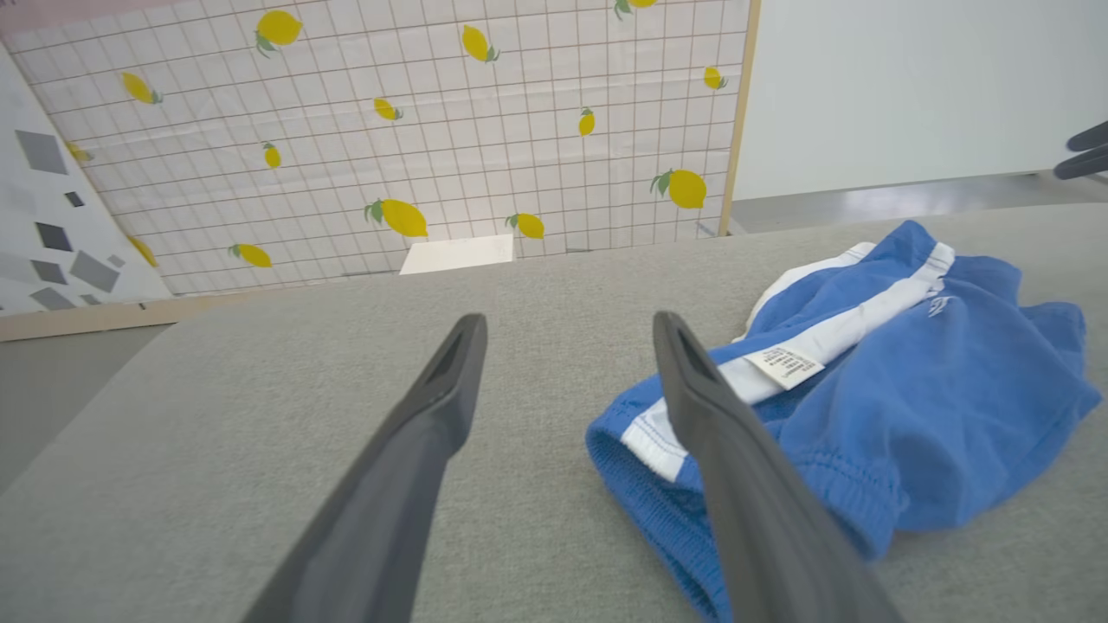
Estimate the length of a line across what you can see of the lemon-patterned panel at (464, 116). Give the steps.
Physical size ≈ 124.4 cm
Endpoints: (82, 159), (739, 86)
Size in the image = sqrt((739 - 82)^2 + (159 - 86)^2) = 661 px
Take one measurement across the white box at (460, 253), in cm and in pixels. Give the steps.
Physical size ≈ 22.7 cm
Endpoints: (404, 259), (513, 248)
Size in the image = sqrt((513 - 404)^2 + (259 - 248)^2) = 110 px
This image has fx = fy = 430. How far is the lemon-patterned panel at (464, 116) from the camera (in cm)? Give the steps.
Depth = focal length * physical size / size in the image = 430 * 124.4 / 661 = 80.9 cm
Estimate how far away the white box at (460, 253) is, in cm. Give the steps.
Depth = focal length * physical size / size in the image = 430 * 22.7 / 110 = 88.7 cm
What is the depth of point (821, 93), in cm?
95.0
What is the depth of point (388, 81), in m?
0.730
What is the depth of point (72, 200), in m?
0.805
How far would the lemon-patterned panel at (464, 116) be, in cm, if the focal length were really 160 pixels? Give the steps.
Depth = focal length * physical size / size in the image = 160 * 124.4 / 661 = 30.1 cm
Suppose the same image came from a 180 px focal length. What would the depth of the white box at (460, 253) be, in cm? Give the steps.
Depth = focal length * physical size / size in the image = 180 * 22.7 / 110 = 37.1 cm
